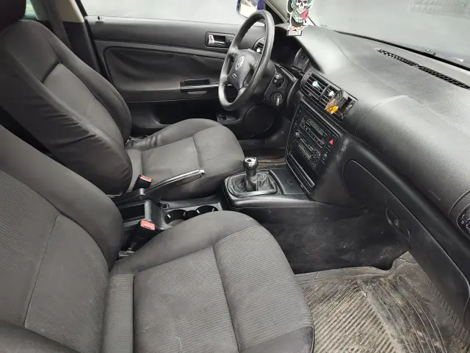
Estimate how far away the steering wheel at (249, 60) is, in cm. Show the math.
Edges: (267, 11), (226, 110)
Physical span ≈ 41.5 cm
Span in the image = √((267 − 226)² + (110 − 11)²) = 107 px
Focal length ≈ 310 px
Depth = focal length × physical span / span in the image = 310 × 41.5 / 107 = 120.2 cm
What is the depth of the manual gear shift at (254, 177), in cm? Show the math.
Edges: (225, 184), (276, 184)
Physical span ≈ 17.0 cm
Span in the image = 276 − 225 = 51 px
Depth = focal length × physical span / span in the image = 310 × 17.0 / 51 = 103.3 cm
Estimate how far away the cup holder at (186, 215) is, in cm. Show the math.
Edges: (165, 222), (214, 206)
Physical span ≈ 16.9 cm
Span in the image = √((214 − 165)² + (222 − 206)²) = 52 px
Depth = focal length × physical span / span in the image = 310 × 16.9 / 52 = 100.8 cm
